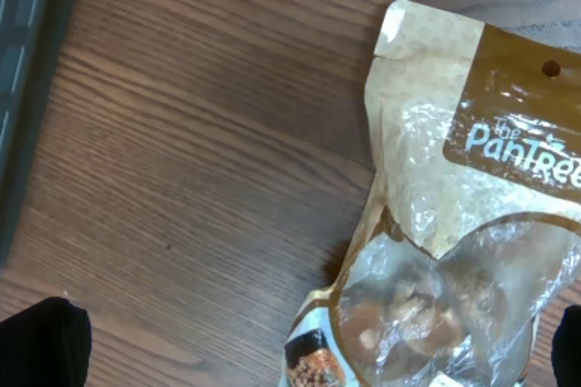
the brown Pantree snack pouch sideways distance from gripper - Right: 96 mm
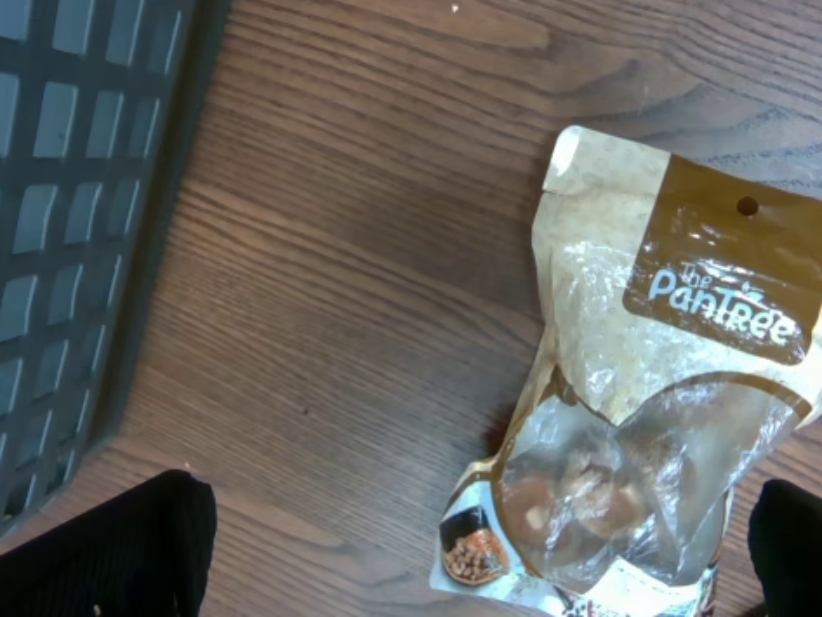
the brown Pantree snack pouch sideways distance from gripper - Right: 96 mm
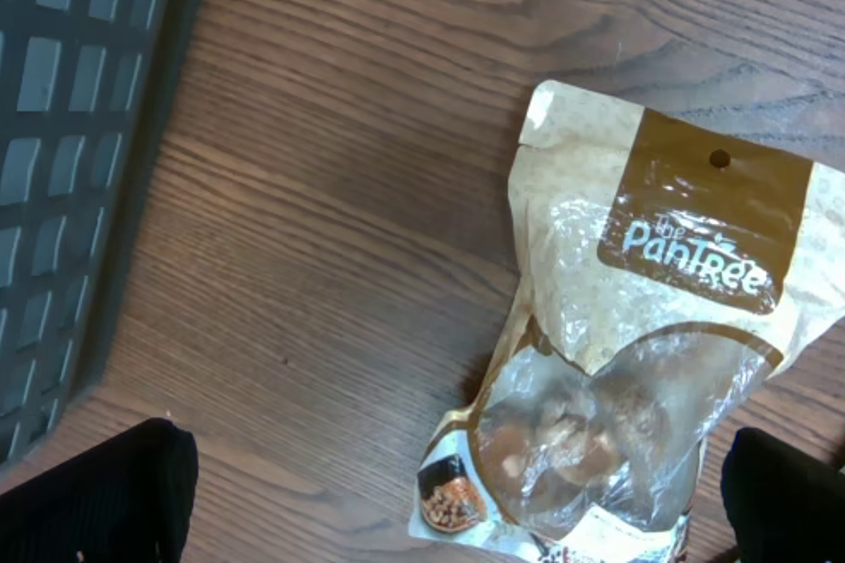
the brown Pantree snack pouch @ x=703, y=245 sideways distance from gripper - Right: 96 mm
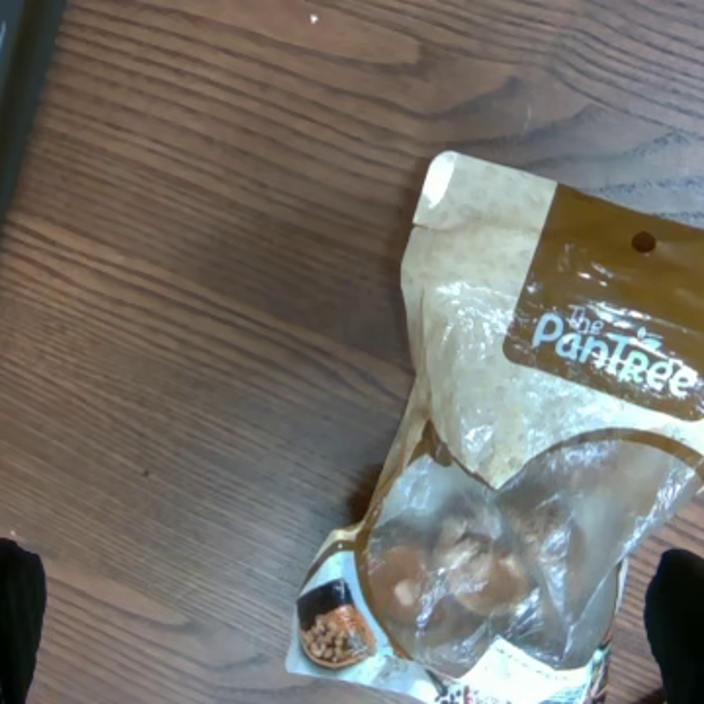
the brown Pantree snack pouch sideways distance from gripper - Right: 96 mm
